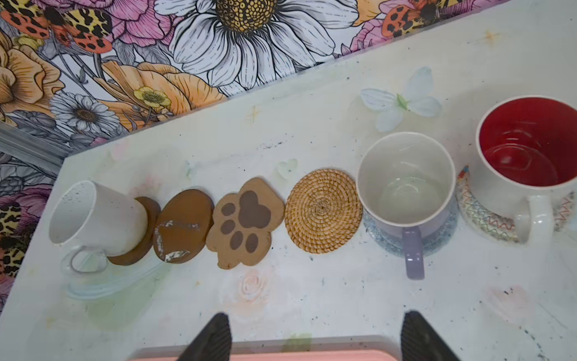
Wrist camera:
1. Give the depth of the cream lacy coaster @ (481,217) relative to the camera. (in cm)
roughly 27.4 cm
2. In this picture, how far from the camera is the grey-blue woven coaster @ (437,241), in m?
roughly 0.286 m
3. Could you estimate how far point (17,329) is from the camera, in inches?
roughly 21.4 in
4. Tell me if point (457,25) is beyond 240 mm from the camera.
yes
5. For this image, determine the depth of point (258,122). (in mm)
roughly 485 mm
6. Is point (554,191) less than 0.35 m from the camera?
yes
